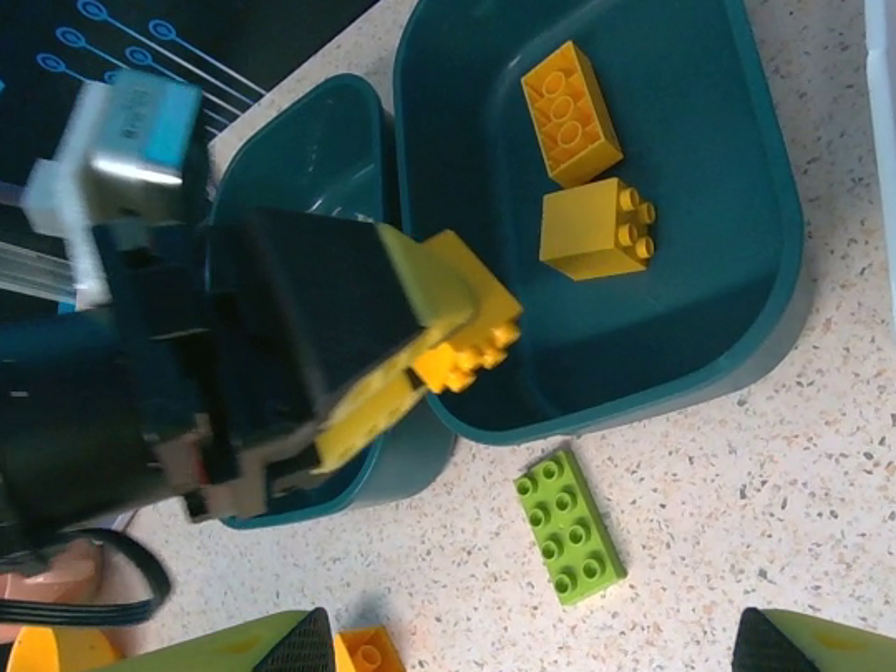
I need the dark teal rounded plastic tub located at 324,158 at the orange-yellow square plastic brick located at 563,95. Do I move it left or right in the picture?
Right
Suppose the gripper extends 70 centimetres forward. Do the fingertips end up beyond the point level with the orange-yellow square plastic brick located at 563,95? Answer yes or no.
Yes
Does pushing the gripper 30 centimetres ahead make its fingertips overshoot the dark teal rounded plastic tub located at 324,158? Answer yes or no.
No
